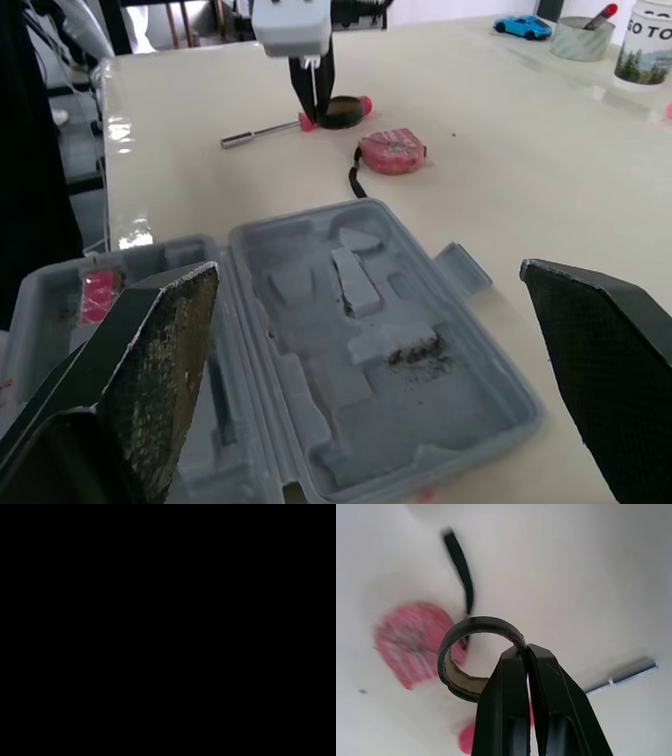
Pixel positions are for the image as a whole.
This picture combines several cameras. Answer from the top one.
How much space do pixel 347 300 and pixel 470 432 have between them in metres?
0.099

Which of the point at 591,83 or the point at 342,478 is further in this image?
the point at 591,83

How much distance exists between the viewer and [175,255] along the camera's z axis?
0.974ft

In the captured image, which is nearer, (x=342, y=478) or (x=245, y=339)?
(x=342, y=478)

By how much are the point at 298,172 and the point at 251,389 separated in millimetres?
243

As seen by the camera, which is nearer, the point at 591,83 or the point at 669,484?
the point at 669,484

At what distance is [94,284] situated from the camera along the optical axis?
27.5 centimetres

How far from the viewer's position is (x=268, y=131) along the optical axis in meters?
0.477

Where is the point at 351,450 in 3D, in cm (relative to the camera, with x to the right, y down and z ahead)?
(0.7, 9.2, 20.8)

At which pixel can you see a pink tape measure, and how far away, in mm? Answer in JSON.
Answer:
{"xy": [393, 154], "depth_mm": 407}

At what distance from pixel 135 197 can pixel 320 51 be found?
22.0 centimetres

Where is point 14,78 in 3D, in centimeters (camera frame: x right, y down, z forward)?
(-58.5, -31.5, 79.4)

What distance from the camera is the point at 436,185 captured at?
408 millimetres

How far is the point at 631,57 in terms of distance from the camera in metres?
0.552

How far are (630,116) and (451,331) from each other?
1.478ft

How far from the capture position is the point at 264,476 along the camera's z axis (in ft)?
0.623

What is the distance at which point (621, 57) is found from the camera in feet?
1.860

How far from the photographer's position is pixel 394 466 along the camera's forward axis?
0.203 metres
